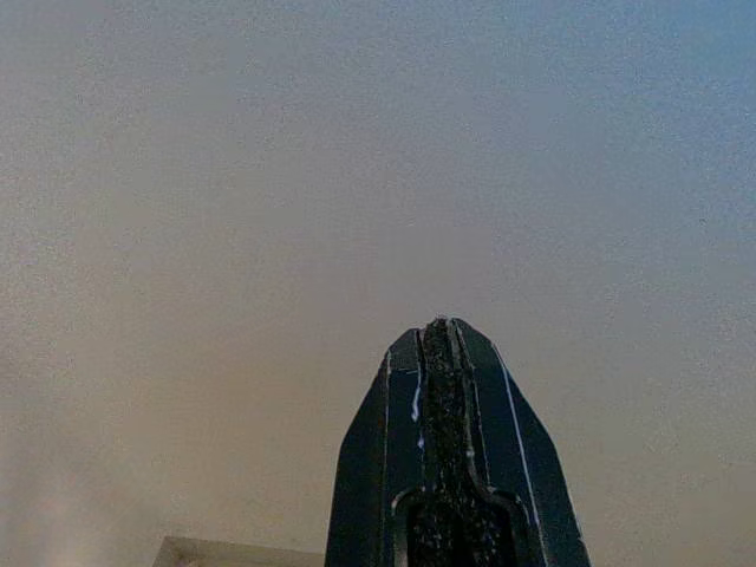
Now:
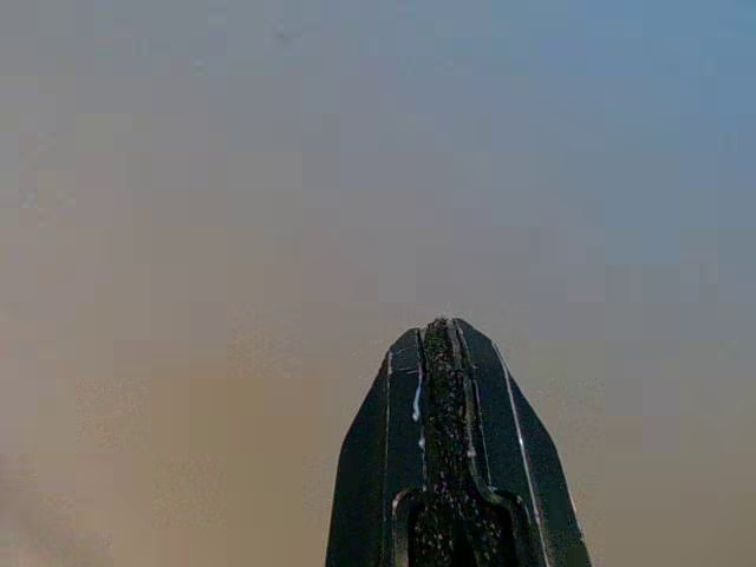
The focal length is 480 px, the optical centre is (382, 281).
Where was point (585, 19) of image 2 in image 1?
out of view
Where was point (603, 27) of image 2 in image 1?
out of view
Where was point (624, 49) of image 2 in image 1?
out of view
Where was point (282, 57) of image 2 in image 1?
out of view
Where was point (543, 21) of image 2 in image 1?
out of view
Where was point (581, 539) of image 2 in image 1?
on the gripper
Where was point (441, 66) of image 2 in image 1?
out of view
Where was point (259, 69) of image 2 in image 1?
out of view
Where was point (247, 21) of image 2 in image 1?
out of view
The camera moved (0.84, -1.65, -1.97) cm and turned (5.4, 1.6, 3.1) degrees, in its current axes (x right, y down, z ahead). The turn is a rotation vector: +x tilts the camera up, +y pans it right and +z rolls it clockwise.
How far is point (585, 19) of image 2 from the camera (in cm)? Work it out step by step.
Same point in image 1: out of view, so can't triangulate
Estimated depth ≈ 19.6 cm
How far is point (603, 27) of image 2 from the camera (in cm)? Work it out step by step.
Same point in image 1: out of view, so can't triangulate
Estimated depth ≈ 19.7 cm
